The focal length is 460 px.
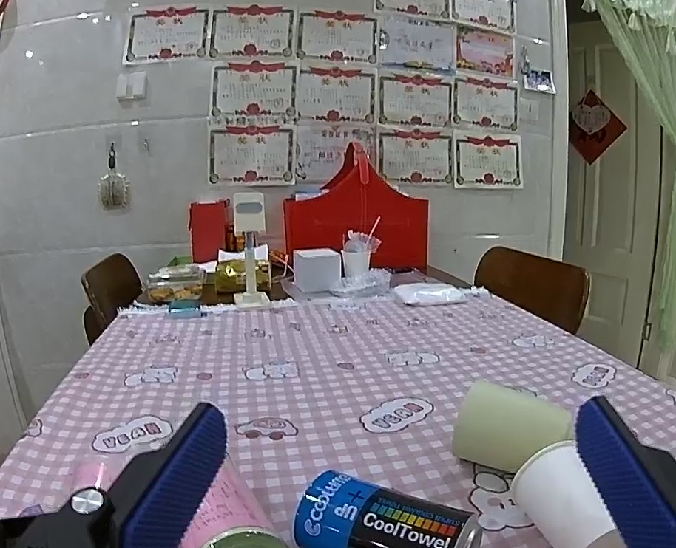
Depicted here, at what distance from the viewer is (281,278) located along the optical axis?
47.80 inches

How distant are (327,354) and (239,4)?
1.197 m

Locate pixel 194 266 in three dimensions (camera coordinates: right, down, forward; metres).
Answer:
(-0.363, -0.018, 1.116)

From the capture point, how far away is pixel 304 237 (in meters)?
1.285

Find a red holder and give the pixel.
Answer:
[355, 221]

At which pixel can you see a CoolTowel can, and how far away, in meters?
(388,535), 0.242 meters

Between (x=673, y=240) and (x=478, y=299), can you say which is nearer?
(x=478, y=299)

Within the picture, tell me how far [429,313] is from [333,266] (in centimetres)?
28.3

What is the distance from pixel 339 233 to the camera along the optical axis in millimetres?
1280

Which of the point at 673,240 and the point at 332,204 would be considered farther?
the point at 673,240

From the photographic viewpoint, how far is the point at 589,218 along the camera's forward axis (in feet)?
7.366

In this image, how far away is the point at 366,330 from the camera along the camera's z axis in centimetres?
80.0

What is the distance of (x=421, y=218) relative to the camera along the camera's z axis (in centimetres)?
132.0

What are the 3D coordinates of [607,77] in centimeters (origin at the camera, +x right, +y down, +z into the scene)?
(143.6, -109.4, 201.0)

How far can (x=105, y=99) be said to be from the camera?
1257 mm

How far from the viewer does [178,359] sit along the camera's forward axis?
663 mm

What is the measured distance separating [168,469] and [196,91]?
1436 mm

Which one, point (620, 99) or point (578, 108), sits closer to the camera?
point (620, 99)

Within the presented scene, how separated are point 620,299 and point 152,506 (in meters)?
2.598
